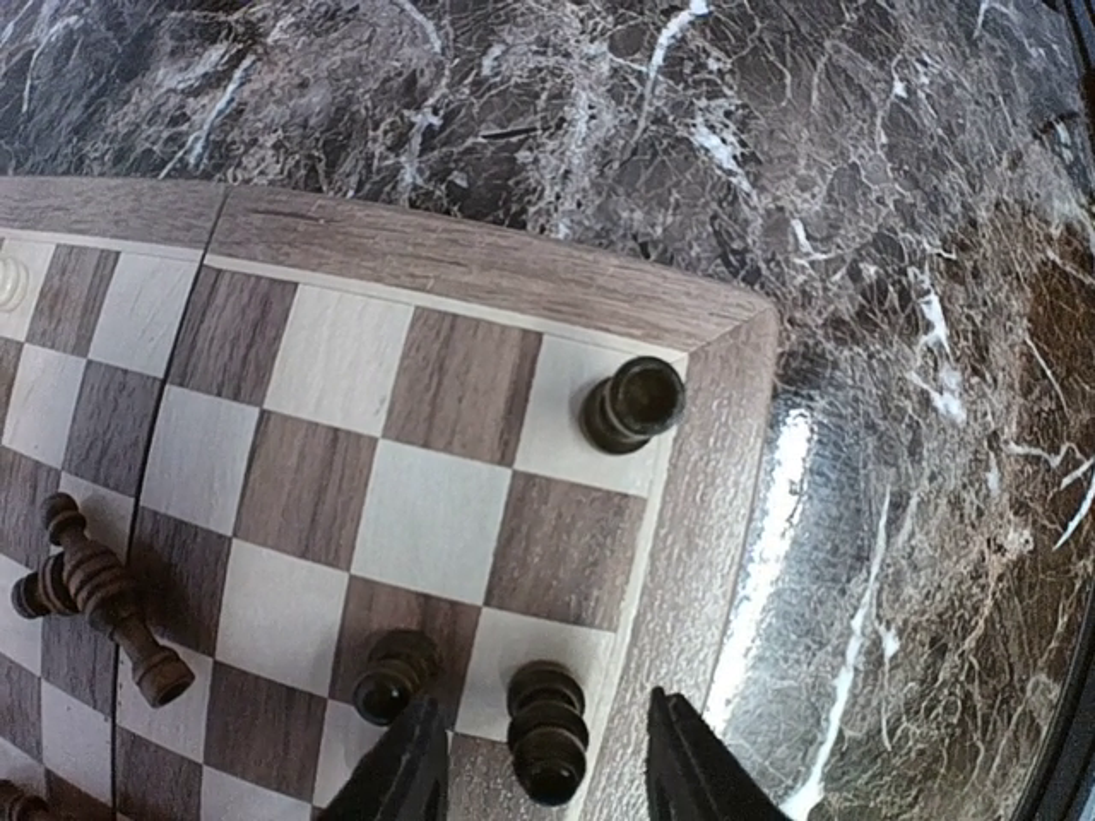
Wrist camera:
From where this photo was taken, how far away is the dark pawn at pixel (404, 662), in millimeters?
Close to 106 millimeters.
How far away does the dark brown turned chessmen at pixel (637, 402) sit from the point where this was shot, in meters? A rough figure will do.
Looks like 0.10 meters.
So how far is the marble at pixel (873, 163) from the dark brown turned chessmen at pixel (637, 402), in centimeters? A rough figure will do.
It's about 15 centimeters.
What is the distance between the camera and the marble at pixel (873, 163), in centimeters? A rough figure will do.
17 centimeters or so.
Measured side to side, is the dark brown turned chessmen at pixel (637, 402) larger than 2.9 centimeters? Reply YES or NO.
NO.
